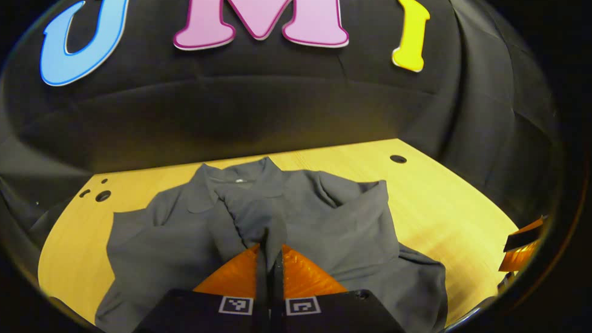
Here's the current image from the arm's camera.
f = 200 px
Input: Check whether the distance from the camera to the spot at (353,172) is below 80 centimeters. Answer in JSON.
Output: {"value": true}
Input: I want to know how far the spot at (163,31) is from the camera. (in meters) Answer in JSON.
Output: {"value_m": 0.217}
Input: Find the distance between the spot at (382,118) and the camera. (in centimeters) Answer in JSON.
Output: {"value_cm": 54.6}
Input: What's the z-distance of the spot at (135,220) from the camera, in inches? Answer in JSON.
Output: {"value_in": 9.6}
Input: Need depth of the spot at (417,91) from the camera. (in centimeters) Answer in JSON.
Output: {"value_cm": 50.6}
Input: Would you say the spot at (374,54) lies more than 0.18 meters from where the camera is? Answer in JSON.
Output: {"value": true}
